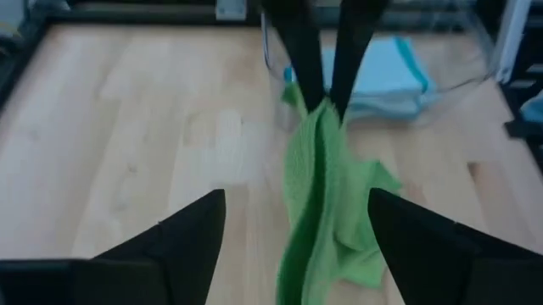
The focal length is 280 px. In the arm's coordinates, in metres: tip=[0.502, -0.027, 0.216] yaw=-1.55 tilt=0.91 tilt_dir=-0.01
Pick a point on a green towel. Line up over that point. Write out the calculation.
Green towel: at (317, 189)
Spot straight below the gripper: (295, 216)
Gap right in the picture ≈ 0.009 m
Gap up in the picture ≈ 0.010 m
Picture right, in the arm's axes = (cos(yaw), sin(yaw)) = (cos(-1.55), sin(-1.55)) = (0.021, -1.000)
Picture up, in the arm's axes = (-sin(yaw), cos(yaw)) = (1.000, 0.021)
Move = gap right × picture right + gap up × picture up = 0.009 × (0.021, -1.000) + 0.010 × (1.000, 0.021) = (0.010, -0.009) m
Target = tip + move = (0.502, -0.027) + (0.010, -0.009) = (0.512, -0.036) m
Distance to move = √(0.010² + (-0.009)²) = 0.013 m
Lined up before moving (within 0.02 m)? 0.013 < 0.02, so yes
